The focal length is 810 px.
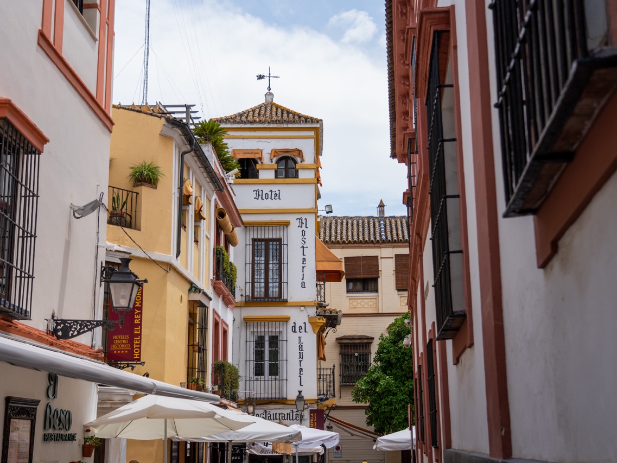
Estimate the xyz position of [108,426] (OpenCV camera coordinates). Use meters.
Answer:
(-2.69, 2.62, 10.97)

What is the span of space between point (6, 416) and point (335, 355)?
33.1 metres

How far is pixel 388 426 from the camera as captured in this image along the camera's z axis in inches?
1333

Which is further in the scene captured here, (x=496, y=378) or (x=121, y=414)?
(x=121, y=414)

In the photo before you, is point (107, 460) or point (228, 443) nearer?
point (107, 460)

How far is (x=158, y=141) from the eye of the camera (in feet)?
54.5

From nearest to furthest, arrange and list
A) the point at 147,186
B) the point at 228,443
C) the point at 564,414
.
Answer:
1. the point at 564,414
2. the point at 147,186
3. the point at 228,443

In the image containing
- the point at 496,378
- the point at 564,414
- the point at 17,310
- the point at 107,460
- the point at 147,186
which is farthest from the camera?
the point at 147,186

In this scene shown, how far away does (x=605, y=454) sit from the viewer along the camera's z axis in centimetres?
264

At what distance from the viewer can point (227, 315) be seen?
83.3ft

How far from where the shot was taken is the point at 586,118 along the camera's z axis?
2438mm

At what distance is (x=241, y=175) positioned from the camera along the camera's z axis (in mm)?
30922

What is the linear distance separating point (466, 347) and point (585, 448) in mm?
3290

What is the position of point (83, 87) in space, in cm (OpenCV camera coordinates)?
(-285, -182, 1032)

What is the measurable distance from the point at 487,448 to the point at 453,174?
97.4 inches

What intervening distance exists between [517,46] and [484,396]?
288cm

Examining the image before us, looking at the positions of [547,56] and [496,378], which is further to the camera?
[496,378]

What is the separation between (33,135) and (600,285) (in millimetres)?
6939

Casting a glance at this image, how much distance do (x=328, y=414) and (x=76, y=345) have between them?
2306 cm

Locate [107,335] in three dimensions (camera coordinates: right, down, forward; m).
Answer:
(-3.63, 1.88, 14.75)

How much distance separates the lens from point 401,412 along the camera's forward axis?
33.5m

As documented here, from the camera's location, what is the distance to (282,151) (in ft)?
101

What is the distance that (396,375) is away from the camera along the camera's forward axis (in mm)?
34615
